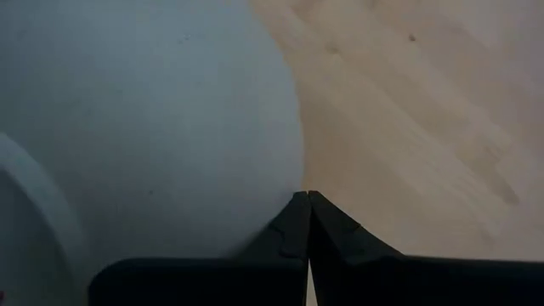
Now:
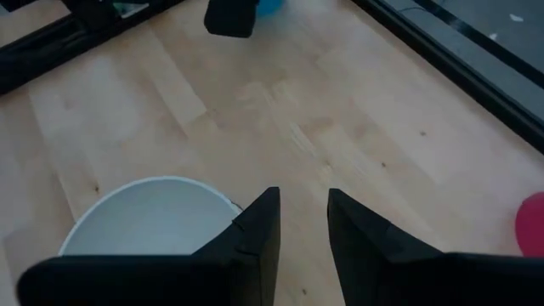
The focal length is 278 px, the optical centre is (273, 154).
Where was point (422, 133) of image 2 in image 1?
out of view
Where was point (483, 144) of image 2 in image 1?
out of view
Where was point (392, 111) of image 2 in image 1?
out of view
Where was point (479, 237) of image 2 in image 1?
out of view
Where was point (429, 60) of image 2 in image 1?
out of view
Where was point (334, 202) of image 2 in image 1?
on the gripper
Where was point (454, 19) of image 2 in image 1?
out of view
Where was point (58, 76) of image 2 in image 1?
out of view
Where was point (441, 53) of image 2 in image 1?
out of view
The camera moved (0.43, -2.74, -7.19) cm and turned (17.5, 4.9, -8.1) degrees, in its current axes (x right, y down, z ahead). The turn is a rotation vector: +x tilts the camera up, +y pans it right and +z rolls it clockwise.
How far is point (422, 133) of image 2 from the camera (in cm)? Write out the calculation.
In image 1: out of view, so can't triangulate
Estimated depth ≈ 35.7 cm
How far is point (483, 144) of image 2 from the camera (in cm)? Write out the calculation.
In image 1: out of view, so can't triangulate
Estimated depth ≈ 34.6 cm
